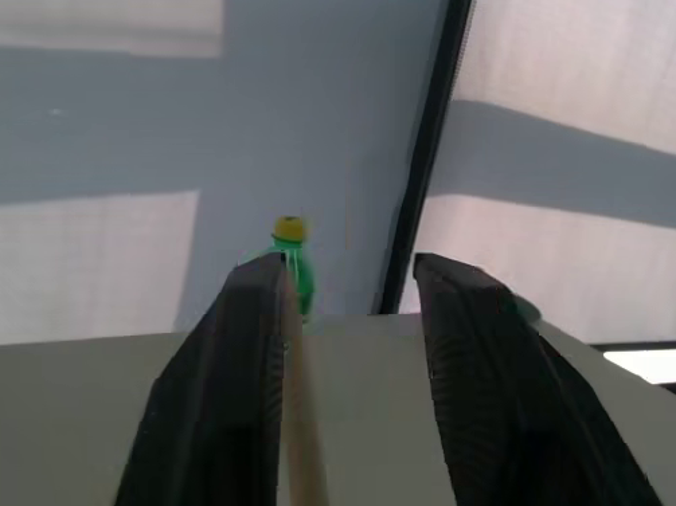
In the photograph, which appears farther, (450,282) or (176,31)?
(176,31)

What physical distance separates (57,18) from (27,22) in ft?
0.11

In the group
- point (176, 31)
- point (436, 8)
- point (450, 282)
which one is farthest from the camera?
point (436, 8)

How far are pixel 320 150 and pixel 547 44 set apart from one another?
459 millimetres

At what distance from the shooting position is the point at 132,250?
0.75 metres

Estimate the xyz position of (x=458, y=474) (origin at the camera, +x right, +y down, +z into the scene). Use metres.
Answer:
(0.017, 0.032, 0.079)

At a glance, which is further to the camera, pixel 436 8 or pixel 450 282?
pixel 436 8

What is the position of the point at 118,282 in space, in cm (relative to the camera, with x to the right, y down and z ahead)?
(-31.7, 4.3, 75.3)

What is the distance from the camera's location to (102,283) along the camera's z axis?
740mm

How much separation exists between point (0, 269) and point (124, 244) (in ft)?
0.52

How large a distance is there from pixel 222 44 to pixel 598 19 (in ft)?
2.29

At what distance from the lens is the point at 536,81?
0.96 meters

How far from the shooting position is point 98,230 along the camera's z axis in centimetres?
71.0

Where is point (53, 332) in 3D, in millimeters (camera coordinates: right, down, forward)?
(-403, 113, 729)

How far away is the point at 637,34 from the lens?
1.02 metres

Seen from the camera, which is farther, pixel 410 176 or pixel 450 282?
pixel 410 176

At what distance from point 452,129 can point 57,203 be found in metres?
0.64

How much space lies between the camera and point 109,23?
61.7 centimetres

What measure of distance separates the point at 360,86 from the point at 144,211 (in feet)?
1.26

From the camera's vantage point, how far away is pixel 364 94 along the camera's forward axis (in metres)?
0.84

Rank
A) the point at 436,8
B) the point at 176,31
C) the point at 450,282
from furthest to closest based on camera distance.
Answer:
the point at 436,8, the point at 176,31, the point at 450,282

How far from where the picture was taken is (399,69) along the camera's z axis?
86.0cm

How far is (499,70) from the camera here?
920 millimetres
